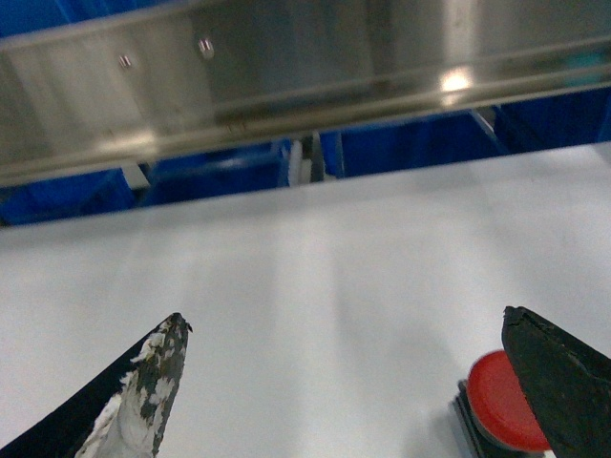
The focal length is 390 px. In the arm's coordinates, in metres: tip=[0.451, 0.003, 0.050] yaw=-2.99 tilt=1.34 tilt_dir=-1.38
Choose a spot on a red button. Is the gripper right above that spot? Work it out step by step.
Red button: pixel (487, 395)
Where the gripper would land: below the picture
Error right in the picture ≈ 0.046 m
Error up in the picture ≈ 0.006 m
Picture right, in the arm's axes = (cos(yaw), sin(yaw)) = (cos(-2.99), sin(-2.99)) = (-0.989, -0.151)
Picture up, in the arm's axes = (-sin(yaw), cos(yaw)) = (0.151, -0.989)
Move = error right × picture right + error up × picture up = 0.046 × (-0.989, -0.151) + 0.006 × (0.151, -0.989) = (-0.045, -0.013) m
New position = tip + move = (0.451, 0.003) + (-0.045, -0.013) = (0.406, -0.010) m
Distance to move = √((-0.045)² + (-0.013)²) = 0.047 m
Lined up (within 0.02 m)? 0.047 ≥ 0.02, so no
